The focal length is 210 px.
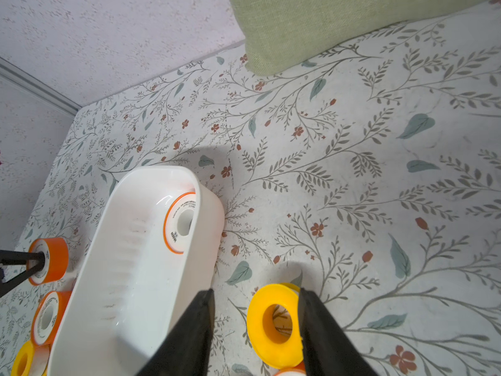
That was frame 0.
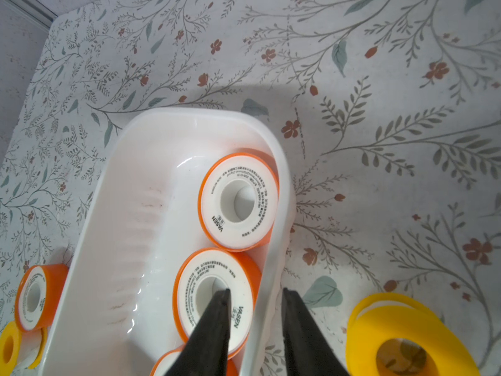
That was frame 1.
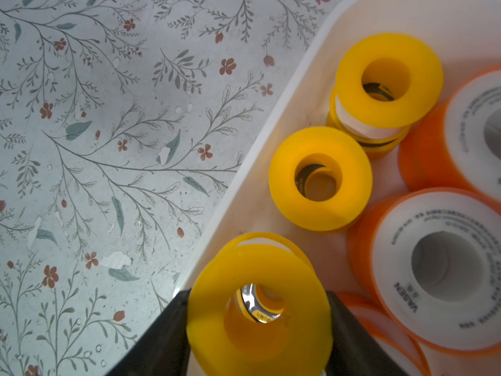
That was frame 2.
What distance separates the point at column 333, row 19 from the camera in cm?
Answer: roughly 12 cm
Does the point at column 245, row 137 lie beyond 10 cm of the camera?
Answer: yep
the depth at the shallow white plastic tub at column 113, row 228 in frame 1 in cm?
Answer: roughly 19 cm
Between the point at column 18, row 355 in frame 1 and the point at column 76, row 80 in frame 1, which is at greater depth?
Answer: the point at column 76, row 80 in frame 1
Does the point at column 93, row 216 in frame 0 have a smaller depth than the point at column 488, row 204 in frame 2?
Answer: nope
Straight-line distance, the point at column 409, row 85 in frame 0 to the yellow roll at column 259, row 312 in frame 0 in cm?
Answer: roughly 26 cm
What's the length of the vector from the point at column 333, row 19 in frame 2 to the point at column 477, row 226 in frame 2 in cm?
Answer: roughly 12 cm
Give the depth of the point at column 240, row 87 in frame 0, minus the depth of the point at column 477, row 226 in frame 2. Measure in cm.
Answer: 24 cm
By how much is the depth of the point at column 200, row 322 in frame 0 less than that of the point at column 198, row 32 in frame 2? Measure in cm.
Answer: 13 cm
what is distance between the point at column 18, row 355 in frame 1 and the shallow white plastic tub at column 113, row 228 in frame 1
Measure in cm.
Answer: roughly 22 cm
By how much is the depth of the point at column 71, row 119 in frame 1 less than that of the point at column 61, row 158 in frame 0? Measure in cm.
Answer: 24 cm
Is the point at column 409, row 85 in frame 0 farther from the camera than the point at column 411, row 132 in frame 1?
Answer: yep
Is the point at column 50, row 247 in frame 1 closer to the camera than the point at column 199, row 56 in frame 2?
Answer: nope
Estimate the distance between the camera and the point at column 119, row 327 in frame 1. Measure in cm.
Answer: roughly 21 cm
